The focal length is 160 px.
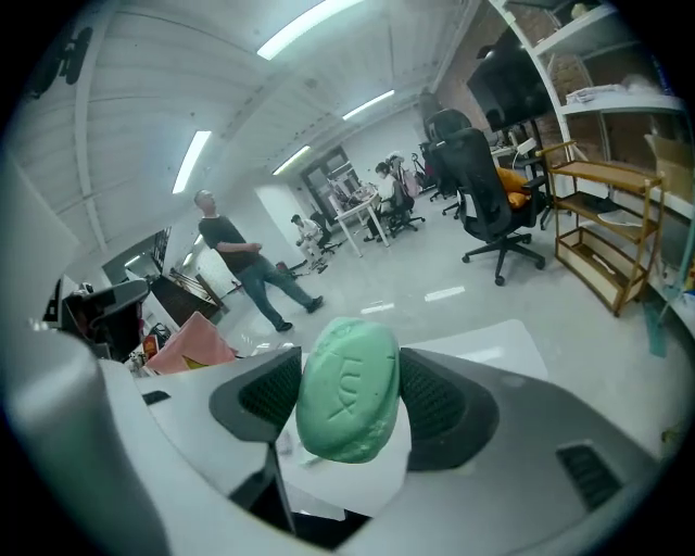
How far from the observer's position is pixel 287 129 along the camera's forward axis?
2.652 m

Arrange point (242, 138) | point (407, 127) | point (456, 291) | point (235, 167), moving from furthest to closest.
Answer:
point (407, 127), point (235, 167), point (242, 138), point (456, 291)

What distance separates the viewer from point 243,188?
3442 millimetres

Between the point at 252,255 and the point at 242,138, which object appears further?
the point at 242,138

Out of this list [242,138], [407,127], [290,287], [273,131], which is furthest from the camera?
[407,127]

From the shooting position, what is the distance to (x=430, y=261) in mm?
1604

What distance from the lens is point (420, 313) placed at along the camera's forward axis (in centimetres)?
113.7

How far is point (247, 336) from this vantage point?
232.8cm

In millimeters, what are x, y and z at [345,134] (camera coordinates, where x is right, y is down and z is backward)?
(-143, -3745, -3651)

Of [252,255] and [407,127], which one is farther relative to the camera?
[407,127]

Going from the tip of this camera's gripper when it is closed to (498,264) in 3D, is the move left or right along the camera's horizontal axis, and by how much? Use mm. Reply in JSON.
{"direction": "right", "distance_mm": 1063}

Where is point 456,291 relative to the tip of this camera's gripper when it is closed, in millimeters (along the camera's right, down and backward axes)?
(801, 88, -1004)

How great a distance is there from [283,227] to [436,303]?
13.262 ft

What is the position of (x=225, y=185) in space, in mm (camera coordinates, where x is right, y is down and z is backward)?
(-3103, -2167, -3179)

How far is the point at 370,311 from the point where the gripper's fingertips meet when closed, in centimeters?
138.9

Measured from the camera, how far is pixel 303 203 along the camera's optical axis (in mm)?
4838

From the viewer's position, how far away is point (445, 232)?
1.928m

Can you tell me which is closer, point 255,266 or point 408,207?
point 255,266

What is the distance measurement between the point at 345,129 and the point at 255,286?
175.73 inches

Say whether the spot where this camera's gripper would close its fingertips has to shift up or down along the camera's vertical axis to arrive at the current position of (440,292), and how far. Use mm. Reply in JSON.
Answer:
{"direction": "down", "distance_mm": 103}

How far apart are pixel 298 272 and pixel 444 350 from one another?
3.971m

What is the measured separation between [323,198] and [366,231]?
2392 millimetres

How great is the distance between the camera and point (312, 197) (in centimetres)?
480.8

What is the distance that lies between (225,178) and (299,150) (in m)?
1.837

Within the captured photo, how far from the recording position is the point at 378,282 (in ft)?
5.833

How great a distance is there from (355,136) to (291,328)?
4.814 meters

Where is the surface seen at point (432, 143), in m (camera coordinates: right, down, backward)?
(0.509, -0.806, -0.806)
